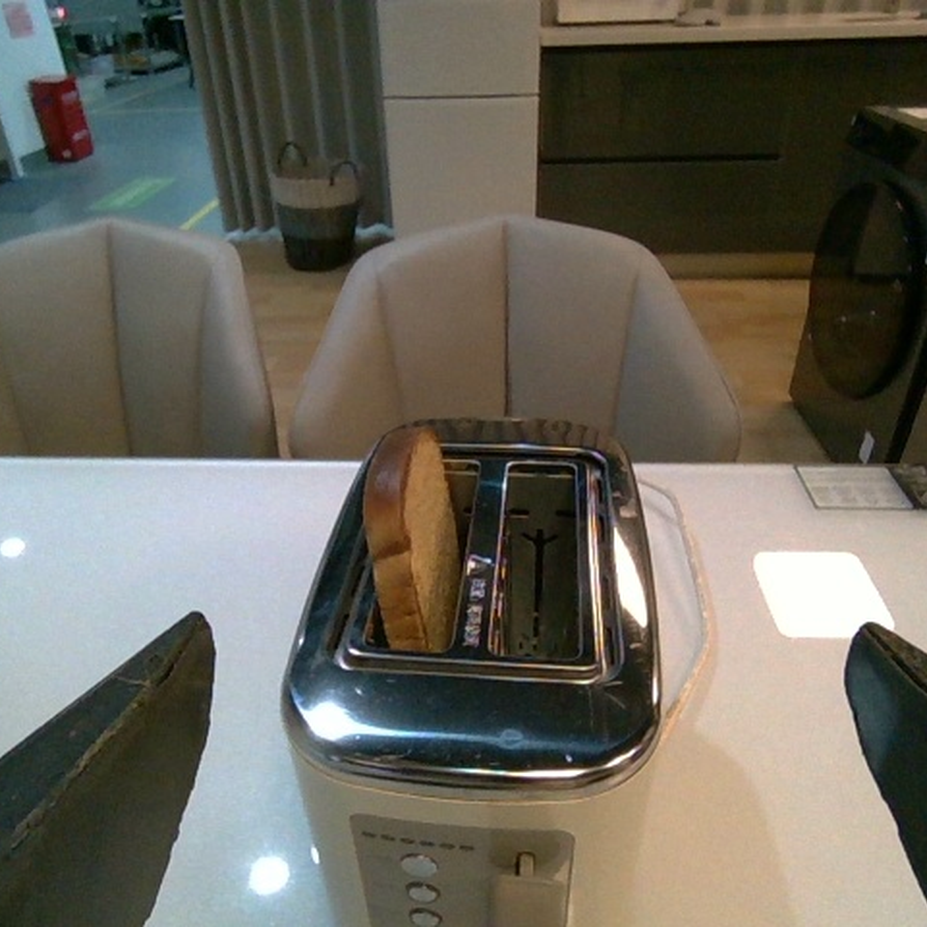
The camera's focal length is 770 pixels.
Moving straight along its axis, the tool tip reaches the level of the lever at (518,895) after 9.0 centimeters.
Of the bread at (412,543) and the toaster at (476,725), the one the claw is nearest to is the toaster.
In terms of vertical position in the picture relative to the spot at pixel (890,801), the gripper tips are further up.
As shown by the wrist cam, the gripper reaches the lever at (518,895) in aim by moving down.
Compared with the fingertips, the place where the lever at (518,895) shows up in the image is lower.
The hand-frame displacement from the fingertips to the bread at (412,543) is 3.2 centimeters left, 12.4 centimeters down and 19.7 centimeters forward.
